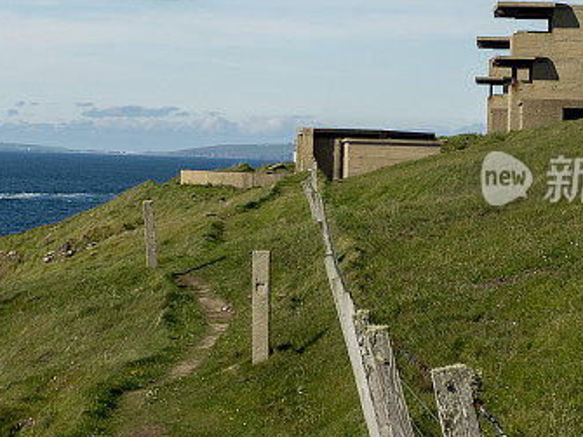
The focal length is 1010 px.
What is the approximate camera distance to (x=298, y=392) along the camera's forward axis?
19.9 meters

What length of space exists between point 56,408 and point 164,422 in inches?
114

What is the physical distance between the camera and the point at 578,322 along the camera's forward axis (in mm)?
17988

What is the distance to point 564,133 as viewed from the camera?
49.3 meters

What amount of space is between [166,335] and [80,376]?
312 cm

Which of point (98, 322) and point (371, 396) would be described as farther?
point (98, 322)

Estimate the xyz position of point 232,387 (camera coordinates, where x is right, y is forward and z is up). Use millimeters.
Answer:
(-1304, 22029, -3670)

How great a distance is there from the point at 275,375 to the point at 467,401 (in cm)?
1467

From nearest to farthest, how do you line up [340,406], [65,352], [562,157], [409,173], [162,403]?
[340,406] → [162,403] → [65,352] → [562,157] → [409,173]

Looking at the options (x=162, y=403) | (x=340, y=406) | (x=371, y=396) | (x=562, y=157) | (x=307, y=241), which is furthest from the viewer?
(x=562, y=157)

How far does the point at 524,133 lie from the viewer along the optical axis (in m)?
56.4

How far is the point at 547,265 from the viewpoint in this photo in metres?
23.6

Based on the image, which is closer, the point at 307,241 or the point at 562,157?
the point at 307,241

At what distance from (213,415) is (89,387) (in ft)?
12.5

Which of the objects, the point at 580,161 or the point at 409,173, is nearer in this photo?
the point at 580,161

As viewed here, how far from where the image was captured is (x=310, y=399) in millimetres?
19128

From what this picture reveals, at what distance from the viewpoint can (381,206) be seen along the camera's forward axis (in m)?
41.4

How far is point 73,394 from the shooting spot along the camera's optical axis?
22981 millimetres

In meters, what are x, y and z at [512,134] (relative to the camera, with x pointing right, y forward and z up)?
(12.06, 57.10, 4.63)

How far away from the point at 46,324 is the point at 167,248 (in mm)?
12187

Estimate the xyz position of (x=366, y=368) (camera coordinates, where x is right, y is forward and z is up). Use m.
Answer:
(0.79, 11.09, -1.61)

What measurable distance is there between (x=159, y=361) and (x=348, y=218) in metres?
14.5

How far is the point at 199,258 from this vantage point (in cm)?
3792
